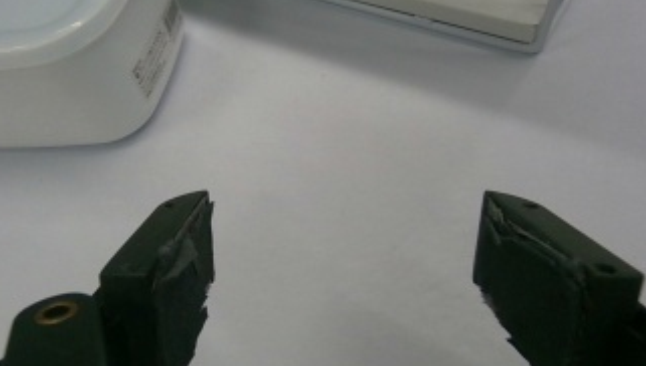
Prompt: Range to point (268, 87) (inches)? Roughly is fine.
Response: Depth: 9in.

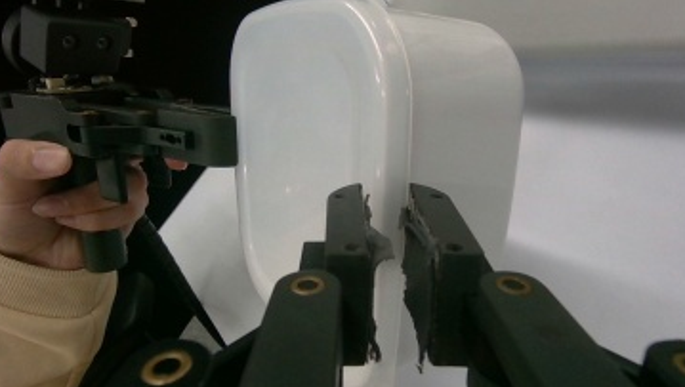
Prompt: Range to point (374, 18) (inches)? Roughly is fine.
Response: Depth: 4in.

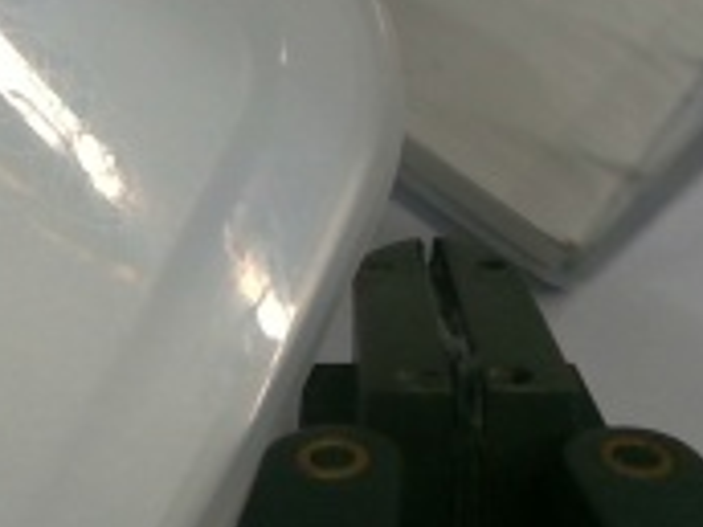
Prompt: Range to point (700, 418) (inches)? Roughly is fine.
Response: Depth: 6in.

